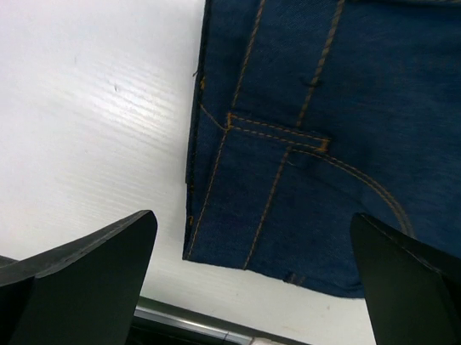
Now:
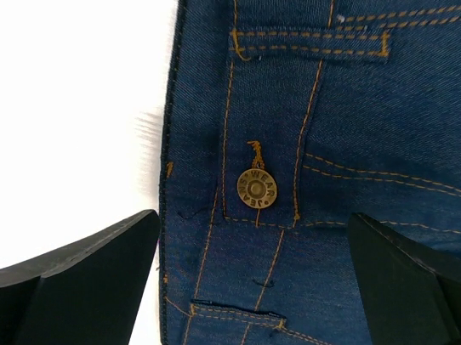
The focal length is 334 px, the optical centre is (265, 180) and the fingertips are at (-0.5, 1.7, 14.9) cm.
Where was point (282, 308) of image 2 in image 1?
[328, 122]
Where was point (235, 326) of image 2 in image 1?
[272, 153]
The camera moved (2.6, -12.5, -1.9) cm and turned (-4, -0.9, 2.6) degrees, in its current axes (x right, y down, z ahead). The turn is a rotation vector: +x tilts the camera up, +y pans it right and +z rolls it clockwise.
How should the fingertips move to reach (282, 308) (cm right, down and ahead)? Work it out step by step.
In image 1: (328, 122)
Lens distortion: small
Without the rotation = (328, 122) rotated by (4, 0.9, -2.6) degrees = (331, 94)
Shift in y = 94 - 308 = -214 px
Pixels from centre = 94 - 180 = -86 px
Depth = (focal length × move down - pixels from centre × move ahead) / shift = (334 × (-12.5) - (-86) × (-1.9)) / (-214) = (-4175 - 163.4) / (-214) = -4338.4 / (-214) = 20.3 cm
Right of the camera = (x - centre x) × depth / focal length = (282 - 265) × 20.3 / 334 = 1.0 cm
Down from the camera = (y - centre y) × depth / focal length = (308 - 180) × 20.3 / 334 = 7.8 cm
Offset = (right, down, depth) - fingertips = (1.0, 7.8, 20.3) - (-0.5, 1.7, 14.9) = (1.5, 6.1, 5.4) cm
Between the fingers? no
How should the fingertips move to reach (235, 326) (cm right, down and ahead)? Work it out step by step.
In image 1: (272, 153)
Lens distortion: small
Without the rotation = (272, 153) rotated by (4, 0.9, -2.6) degrees = (276, 129)
Shift in y = 129 - 326 = -197 px
Pixels from centre = 129 - 180 = -51 px
Depth = (focal length × move down - pixels from centre × move ahead) / shift = (334 × (-12.5) - (-51) × (-1.9)) / (-197) = (-4175 - 96.9) / (-197) = -4271.9 / (-197) = 21.7 cm
Right of the camera = (x - centre x) × depth / focal length = (235 - 265) × 21.7 / 334 = -1.9 cm
Down from the camera = (y - centre y) × depth / focal length = (326 - 180) × 21.7 / 334 = 9.5 cm
Offset = (right, down, depth) - fingertips = (-1.9, 9.5, 21.7) - (-0.5, 1.7, 14.9) = (-1.4, 7.8, 6.8) cm
Between the fingers? no
